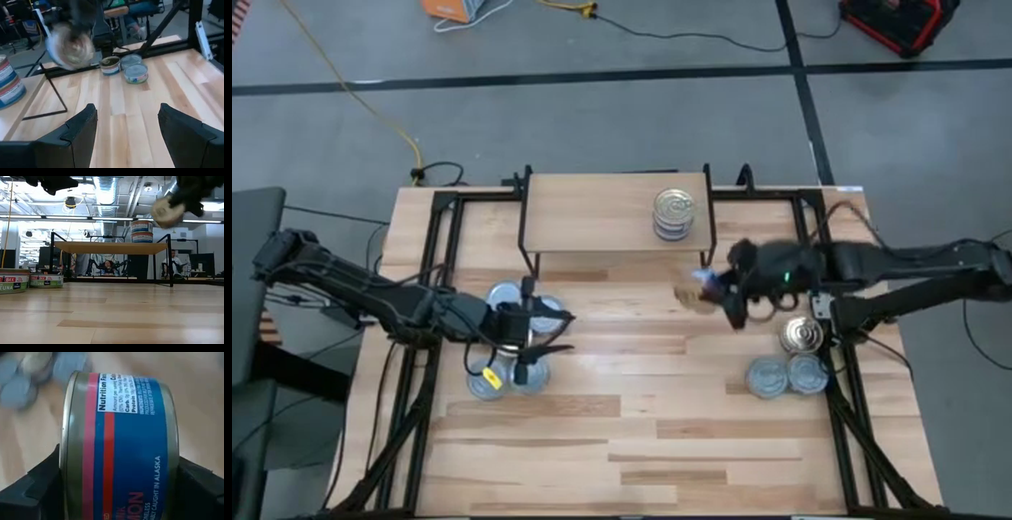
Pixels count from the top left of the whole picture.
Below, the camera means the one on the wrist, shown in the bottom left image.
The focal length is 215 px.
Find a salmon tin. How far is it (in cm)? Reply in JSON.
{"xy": [119, 452], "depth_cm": 8.1}
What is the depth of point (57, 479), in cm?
7.7
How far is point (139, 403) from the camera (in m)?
0.09
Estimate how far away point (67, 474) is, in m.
0.08
